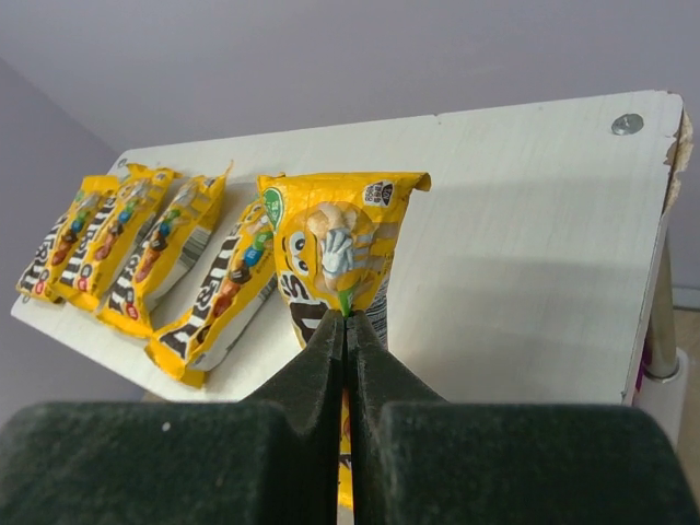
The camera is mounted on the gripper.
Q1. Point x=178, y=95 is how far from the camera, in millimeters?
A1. 571 millimeters

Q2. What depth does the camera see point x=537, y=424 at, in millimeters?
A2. 33 millimeters

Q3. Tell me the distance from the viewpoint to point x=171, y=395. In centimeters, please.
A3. 25.8 centimeters

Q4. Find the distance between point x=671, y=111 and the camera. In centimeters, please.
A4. 18.9 centimeters

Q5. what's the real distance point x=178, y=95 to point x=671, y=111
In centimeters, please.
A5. 52.7 centimeters

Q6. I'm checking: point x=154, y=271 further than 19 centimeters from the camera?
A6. yes

